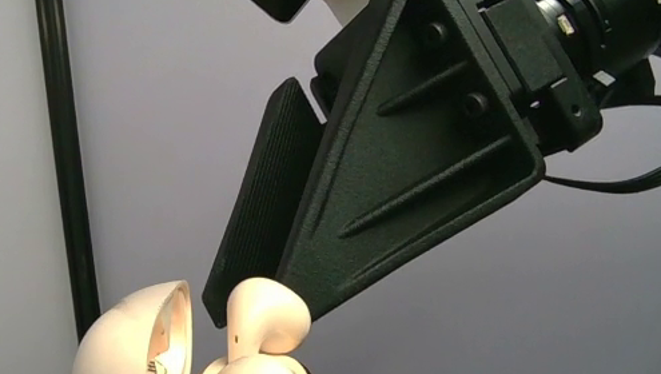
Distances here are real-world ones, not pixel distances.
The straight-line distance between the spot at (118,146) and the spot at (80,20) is 19.1 centimeters.
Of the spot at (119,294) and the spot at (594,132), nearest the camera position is the spot at (594,132).
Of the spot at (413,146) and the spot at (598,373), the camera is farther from the spot at (598,373).
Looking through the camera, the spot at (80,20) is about 79.5 centimeters away.
